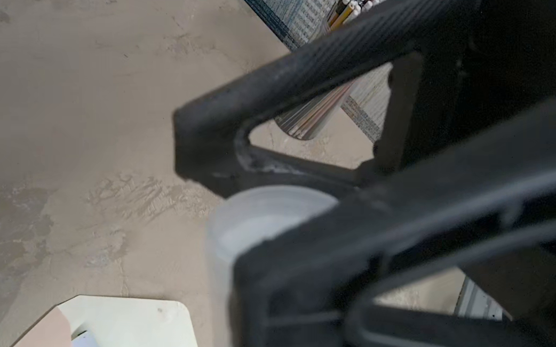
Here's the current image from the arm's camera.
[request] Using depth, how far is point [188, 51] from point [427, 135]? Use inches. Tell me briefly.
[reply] The actual distance between point [188, 51] and point [427, 135] is close to 19.0 in.
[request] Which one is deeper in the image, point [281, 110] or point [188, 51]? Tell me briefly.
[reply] Ranking point [188, 51] and point [281, 110] by depth, the farther comes out as point [188, 51].
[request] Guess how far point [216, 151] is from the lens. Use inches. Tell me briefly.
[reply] Measured from the camera, point [216, 151] is 3.2 in away.
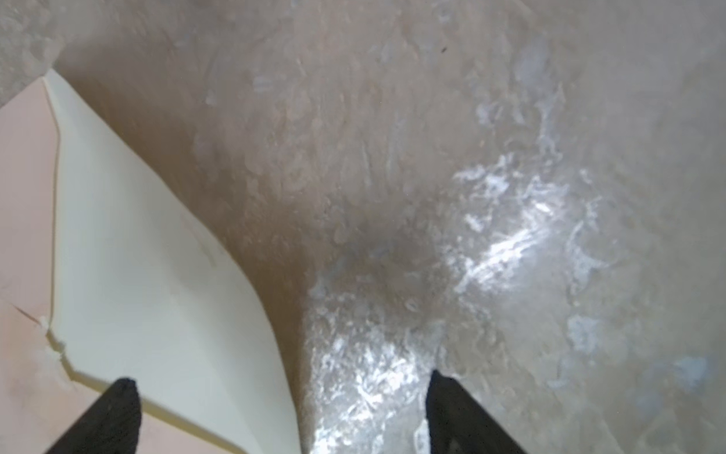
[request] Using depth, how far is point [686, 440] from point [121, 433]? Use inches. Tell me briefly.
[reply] The actual distance between point [686, 440] and point [121, 433] is close to 6.0 in.
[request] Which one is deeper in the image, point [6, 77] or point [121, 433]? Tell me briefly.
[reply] Ranking point [121, 433] and point [6, 77] by depth, the farther comes out as point [6, 77].
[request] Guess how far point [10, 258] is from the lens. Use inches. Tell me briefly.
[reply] Measured from the camera, point [10, 258] is 4.9 in away.
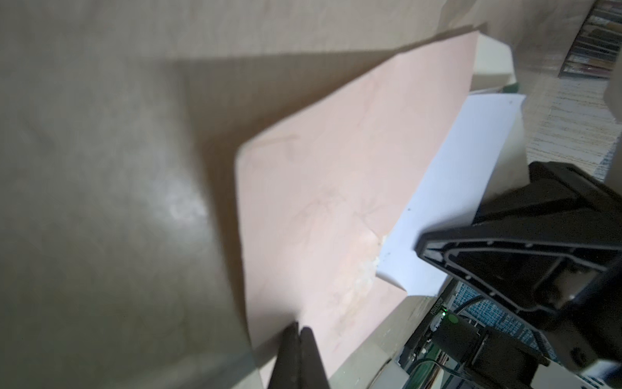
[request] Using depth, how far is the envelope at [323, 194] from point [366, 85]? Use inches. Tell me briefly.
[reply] The actual distance between the envelope at [323, 194] and point [366, 85] is close to 1.1 in.
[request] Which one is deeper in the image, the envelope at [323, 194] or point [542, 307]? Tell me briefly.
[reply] Ranking point [542, 307] and the envelope at [323, 194] by depth, the farther comes out as point [542, 307].
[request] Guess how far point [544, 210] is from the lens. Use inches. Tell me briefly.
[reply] Measured from the camera, point [544, 210] is 5.6 in away.
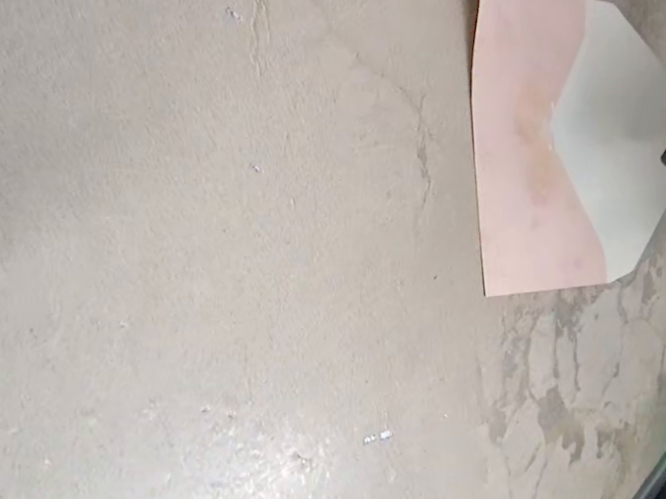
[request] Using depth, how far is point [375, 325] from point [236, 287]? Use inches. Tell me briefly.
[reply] The actual distance between point [375, 325] and point [236, 287] is close to 2.7 in.
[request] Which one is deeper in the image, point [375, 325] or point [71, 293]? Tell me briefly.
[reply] Ranking point [71, 293] and point [375, 325] by depth, the farther comes out as point [375, 325].
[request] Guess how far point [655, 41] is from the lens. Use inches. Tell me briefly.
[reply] Measured from the camera, point [655, 41] is 18.1 in away.
